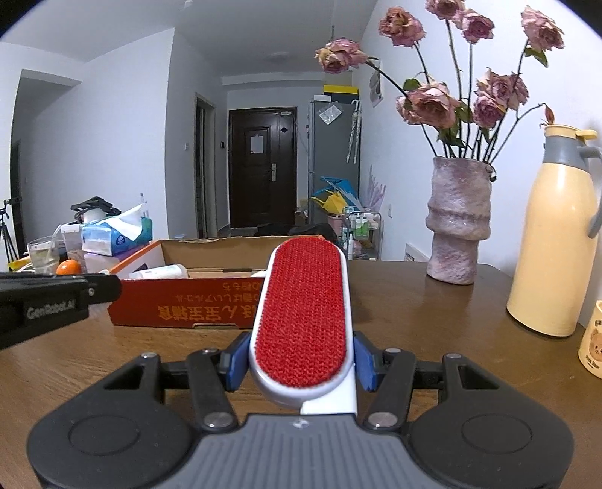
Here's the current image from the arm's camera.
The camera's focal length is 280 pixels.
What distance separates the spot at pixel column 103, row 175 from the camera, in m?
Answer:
2.37m
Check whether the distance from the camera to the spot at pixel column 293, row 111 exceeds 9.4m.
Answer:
no
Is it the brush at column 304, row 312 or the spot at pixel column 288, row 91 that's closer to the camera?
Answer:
the brush at column 304, row 312
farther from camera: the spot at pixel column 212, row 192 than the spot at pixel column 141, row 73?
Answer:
yes
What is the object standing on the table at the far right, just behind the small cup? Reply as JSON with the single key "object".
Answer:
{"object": "cream-yellow jug with a grey handle"}
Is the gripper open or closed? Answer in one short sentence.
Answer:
The gripper is closed on an object held between its jaws.
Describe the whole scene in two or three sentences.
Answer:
A gripper is holding a white-framed tool with a red fabric pad above a brown wooden table in a white-walled room. On the table are an open red cardboard box, a vase of dusty pink flowers, a cream-yellow jug and some clutter at the left. A dark door and a tall grey cabinet or fridge stand in the background.
